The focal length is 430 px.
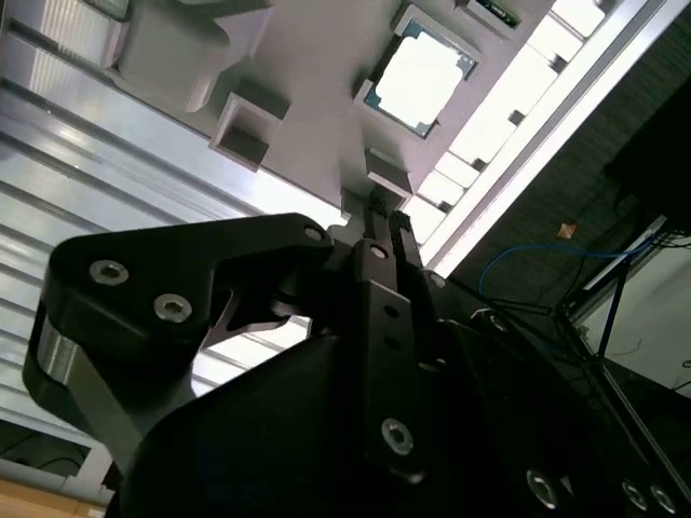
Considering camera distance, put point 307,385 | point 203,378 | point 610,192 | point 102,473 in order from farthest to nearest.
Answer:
point 610,192, point 102,473, point 203,378, point 307,385

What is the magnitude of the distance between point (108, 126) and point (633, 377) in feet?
5.307

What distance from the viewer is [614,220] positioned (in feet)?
3.840

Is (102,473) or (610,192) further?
(610,192)

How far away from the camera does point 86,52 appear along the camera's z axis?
27.0cm

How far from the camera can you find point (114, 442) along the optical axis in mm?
69

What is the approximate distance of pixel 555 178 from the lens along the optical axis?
112.1 cm

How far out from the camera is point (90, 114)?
0.956 feet

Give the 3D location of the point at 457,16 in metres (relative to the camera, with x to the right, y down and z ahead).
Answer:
(0.067, -0.142, 0.251)

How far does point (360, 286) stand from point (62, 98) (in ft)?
0.953

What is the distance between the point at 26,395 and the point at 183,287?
50.1cm

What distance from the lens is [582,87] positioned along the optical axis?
27.8cm

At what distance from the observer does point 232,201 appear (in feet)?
1.066

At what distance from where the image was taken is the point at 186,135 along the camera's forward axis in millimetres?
298

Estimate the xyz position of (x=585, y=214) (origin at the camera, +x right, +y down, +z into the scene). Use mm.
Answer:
(663, -117, 1167)

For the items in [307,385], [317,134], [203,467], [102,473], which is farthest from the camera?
[102,473]

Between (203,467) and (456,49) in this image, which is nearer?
(203,467)

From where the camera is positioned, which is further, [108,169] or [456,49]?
[108,169]

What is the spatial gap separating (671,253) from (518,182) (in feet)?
3.485

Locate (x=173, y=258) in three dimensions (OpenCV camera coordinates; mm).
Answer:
(-34, 0, 85)

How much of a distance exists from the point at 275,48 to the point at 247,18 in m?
0.059

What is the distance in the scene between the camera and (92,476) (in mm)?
827

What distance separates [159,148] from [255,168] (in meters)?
0.090
